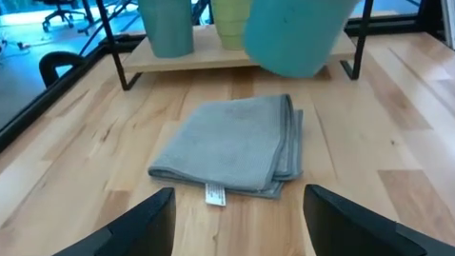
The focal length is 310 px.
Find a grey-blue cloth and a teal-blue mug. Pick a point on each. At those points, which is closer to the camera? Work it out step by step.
Grey-blue cloth: at (232, 148), depth ≈ 36.4 cm
Teal-blue mug: at (306, 0), depth ≈ 27.9 cm
Comparison: 27.9 < 36.4
Closer: teal-blue mug
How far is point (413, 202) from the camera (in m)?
0.291
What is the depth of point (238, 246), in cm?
27.3
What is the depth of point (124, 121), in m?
0.477
